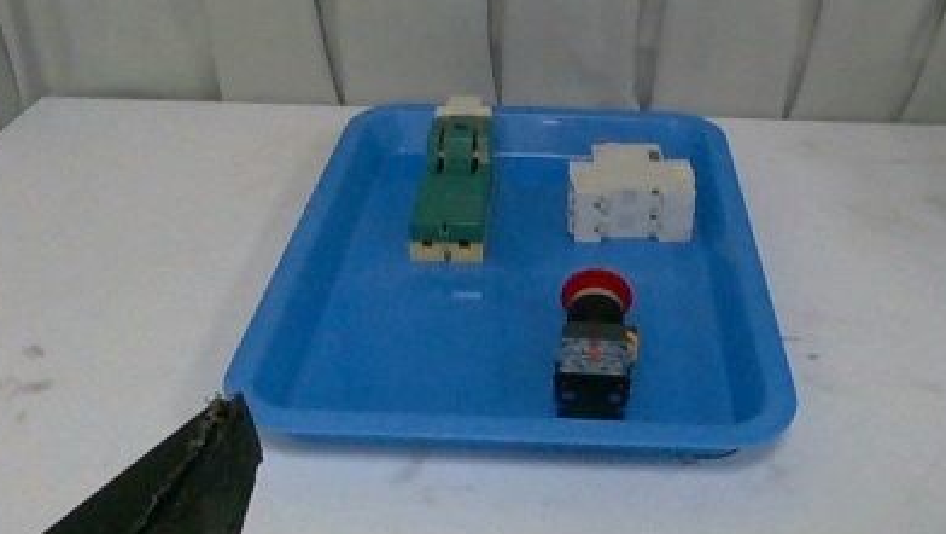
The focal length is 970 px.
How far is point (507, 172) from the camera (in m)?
0.678
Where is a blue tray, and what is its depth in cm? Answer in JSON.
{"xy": [368, 344], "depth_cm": 51.6}
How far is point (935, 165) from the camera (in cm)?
69.9
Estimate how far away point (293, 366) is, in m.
0.486
